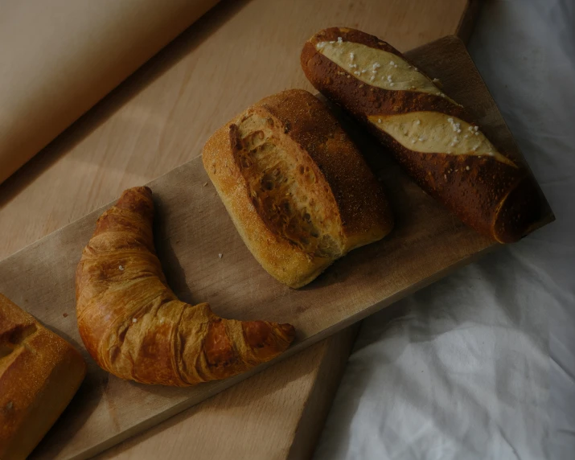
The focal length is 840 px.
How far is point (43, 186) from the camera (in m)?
0.679
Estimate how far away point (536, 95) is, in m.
0.658
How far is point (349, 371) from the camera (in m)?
0.623
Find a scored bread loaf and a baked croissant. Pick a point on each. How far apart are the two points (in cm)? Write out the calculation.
Scored bread loaf: pixel (425, 130), depth ≈ 55.4 cm
Baked croissant: pixel (154, 311), depth ≈ 56.2 cm
Gap across the image ≈ 21.5 cm
Depth gap = 56.2 - 55.4 = 0.8 cm
Distance = √(gap across the image² + depth gap²) = √(21.5² + 0.8²) = 21.5 cm
